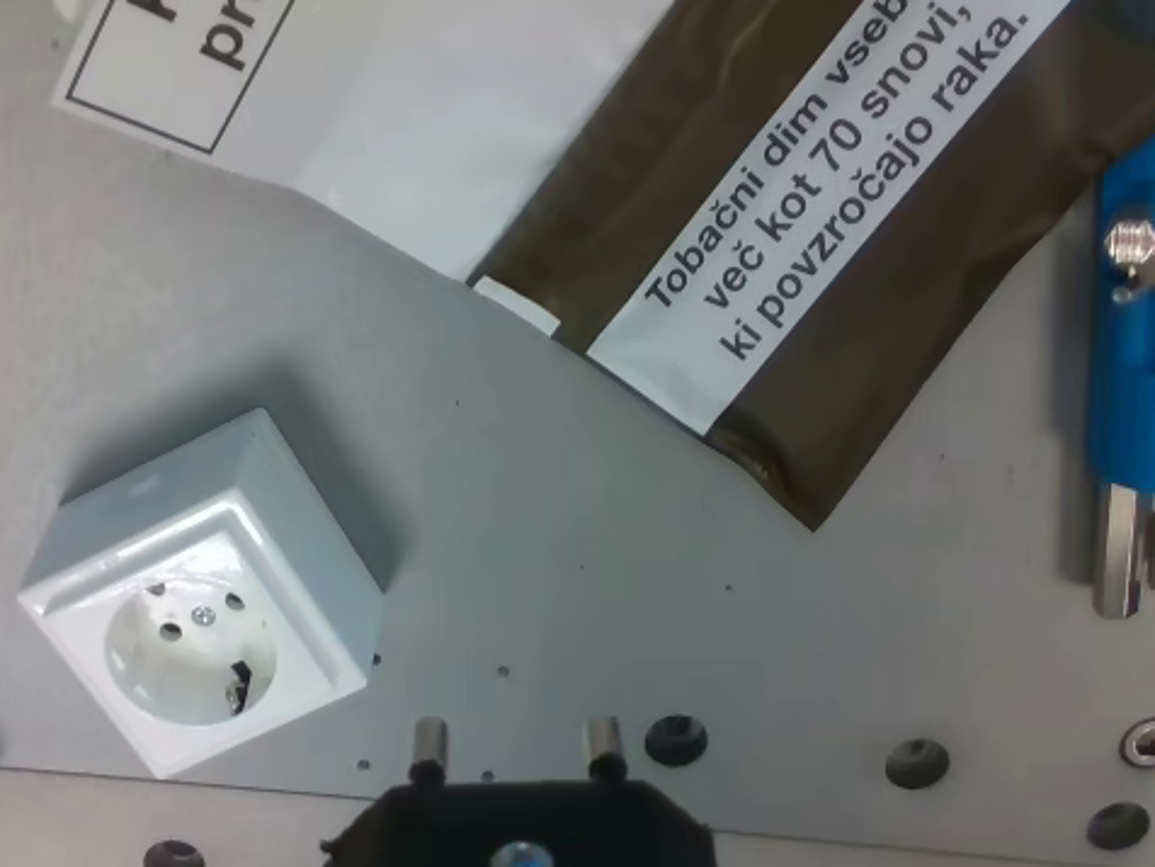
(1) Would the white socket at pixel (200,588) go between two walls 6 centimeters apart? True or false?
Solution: False
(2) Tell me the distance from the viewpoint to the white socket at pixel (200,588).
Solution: Approximately 14 inches.
